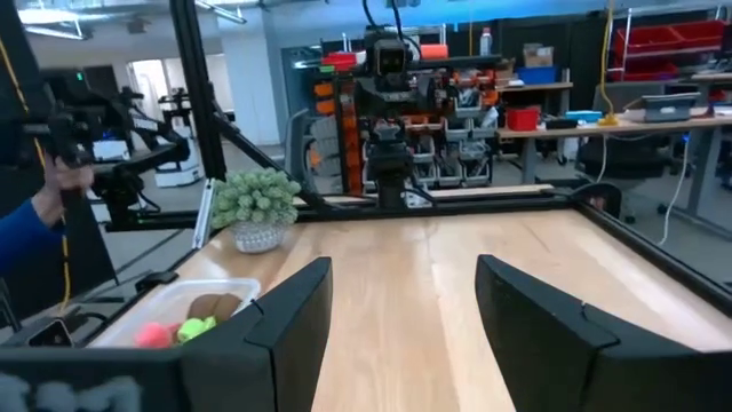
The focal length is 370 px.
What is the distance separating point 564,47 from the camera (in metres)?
4.746

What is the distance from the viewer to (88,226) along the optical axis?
2259 millimetres

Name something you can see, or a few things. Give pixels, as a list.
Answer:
- tupperware (183, 311)

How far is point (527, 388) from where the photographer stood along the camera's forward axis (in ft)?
0.253

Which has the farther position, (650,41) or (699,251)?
(650,41)

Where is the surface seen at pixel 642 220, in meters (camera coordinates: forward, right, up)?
(2.737, 2.053, -0.094)

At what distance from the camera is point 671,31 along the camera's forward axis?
4.463 metres

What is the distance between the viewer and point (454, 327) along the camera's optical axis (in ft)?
1.366

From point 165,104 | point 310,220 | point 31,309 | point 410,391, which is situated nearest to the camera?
point 410,391

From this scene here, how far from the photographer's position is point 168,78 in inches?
174.45

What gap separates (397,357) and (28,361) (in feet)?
1.233

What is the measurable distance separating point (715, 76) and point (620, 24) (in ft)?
5.180

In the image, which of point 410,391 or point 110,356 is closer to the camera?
point 110,356

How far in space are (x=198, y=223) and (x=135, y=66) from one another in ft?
15.574

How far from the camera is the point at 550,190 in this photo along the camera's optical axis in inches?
30.86

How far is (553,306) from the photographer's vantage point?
71mm

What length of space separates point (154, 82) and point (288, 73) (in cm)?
162.3

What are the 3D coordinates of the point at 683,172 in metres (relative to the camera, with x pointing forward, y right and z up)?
(2.781, 2.401, 0.270)
